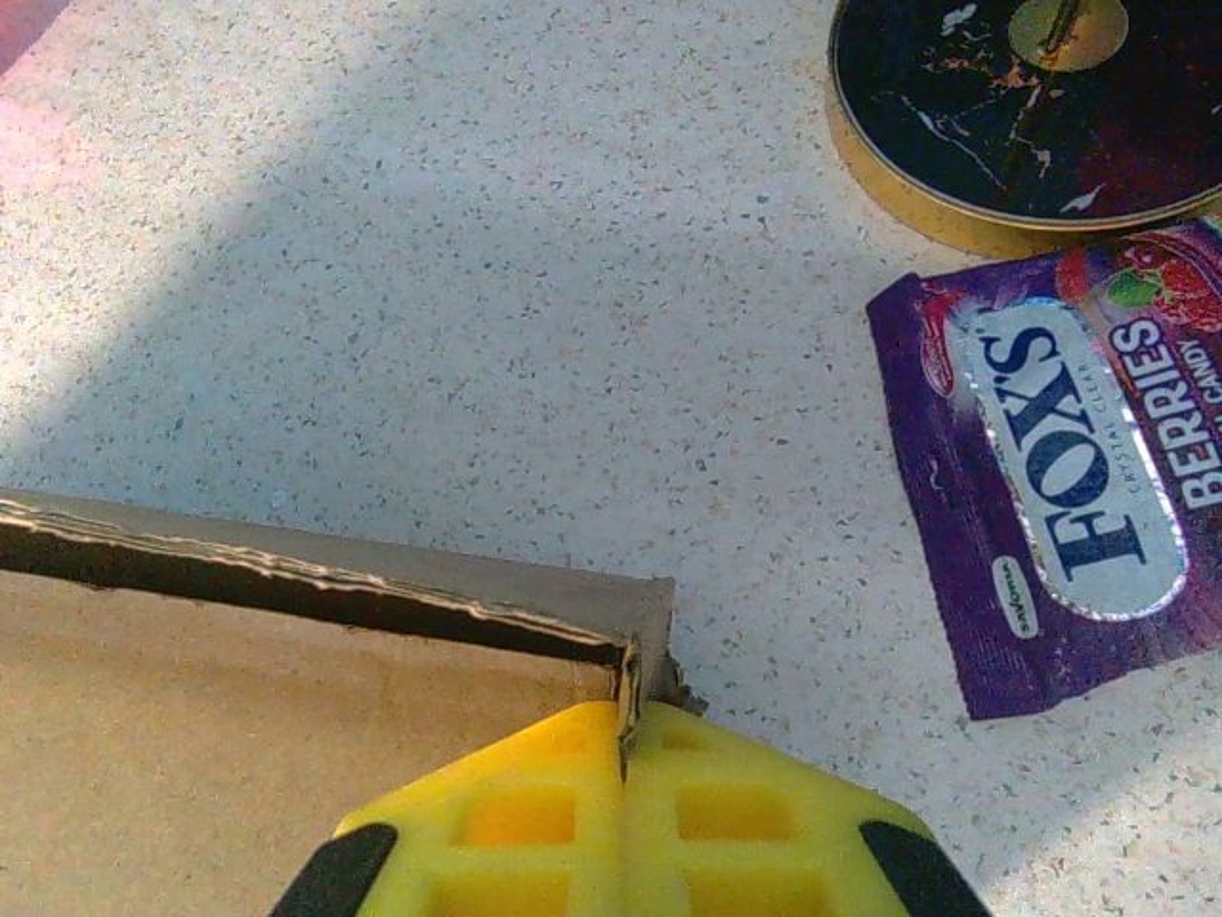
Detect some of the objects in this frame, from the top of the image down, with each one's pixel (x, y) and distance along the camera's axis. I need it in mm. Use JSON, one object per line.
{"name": "round black gold stand", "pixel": [940, 218], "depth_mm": 249}
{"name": "purple candy packet", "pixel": [1056, 419], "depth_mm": 207}

